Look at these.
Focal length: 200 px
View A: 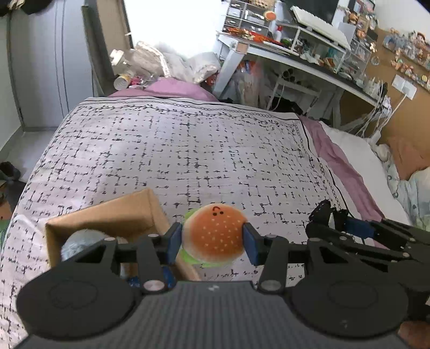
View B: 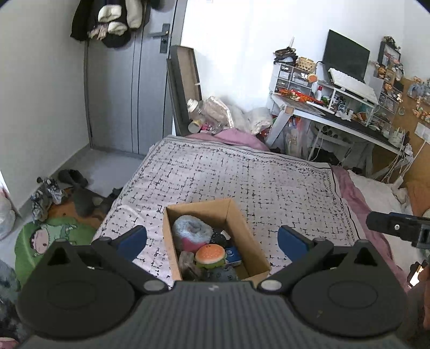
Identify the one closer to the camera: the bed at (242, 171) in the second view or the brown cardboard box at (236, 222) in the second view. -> The brown cardboard box
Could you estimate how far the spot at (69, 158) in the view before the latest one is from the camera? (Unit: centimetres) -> 36.5 cm
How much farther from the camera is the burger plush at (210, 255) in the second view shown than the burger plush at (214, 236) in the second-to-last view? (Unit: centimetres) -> 24.0 cm
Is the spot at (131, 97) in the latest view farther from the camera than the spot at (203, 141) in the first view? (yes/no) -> Yes
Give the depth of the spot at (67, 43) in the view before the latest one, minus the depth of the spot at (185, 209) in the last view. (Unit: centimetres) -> 27.2 cm
